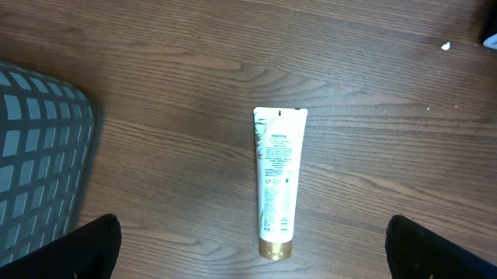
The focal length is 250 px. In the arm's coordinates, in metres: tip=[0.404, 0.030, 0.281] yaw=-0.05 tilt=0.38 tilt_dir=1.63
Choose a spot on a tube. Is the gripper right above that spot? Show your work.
Tube: pixel (278, 122)
Going straight down, the gripper lands at: (257, 150)
Gap right in the picture ~ 0.029 m
Gap up in the picture ~ 0.041 m
Picture right, in the arm's axes = (cos(yaw), sin(yaw)) = (cos(-0.05), sin(-0.05)) = (0.999, -0.050)
Picture up, in the arm's axes = (-sin(yaw), cos(yaw)) = (0.050, 0.999)
Move = gap right * picture right + gap up * picture up = 0.029 * (0.999, -0.050) + 0.041 * (0.050, 0.999) = (0.031, 0.040) m
Target = tip + move = (0.404, 0.030) + (0.031, 0.040) = (0.435, 0.070) m
Length of the move = sqrt(0.031**2 + 0.040**2) = 0.051 m
Lined up (within 0.02 m)? 0.051 >= 0.02, so no
